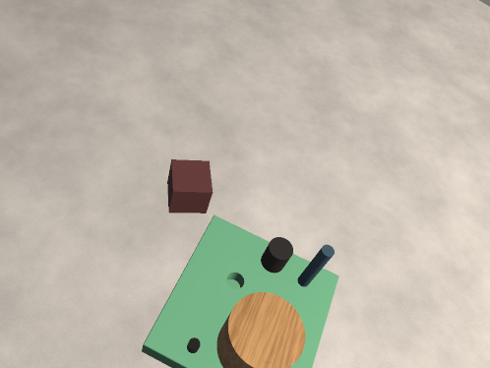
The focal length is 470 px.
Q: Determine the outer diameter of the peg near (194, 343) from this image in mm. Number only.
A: 8
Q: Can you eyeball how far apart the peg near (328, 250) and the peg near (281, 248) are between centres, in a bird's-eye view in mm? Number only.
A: 27
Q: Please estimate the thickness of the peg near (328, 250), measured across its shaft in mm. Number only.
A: 9
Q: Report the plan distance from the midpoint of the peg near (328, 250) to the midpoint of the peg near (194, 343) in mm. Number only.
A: 100
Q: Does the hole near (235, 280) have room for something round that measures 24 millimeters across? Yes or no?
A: No.
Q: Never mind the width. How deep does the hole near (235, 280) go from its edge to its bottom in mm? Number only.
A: 13
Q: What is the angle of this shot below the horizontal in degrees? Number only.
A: 52
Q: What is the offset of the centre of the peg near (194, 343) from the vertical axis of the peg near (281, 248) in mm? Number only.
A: 91
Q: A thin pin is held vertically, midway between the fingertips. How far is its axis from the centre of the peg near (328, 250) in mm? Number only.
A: 162
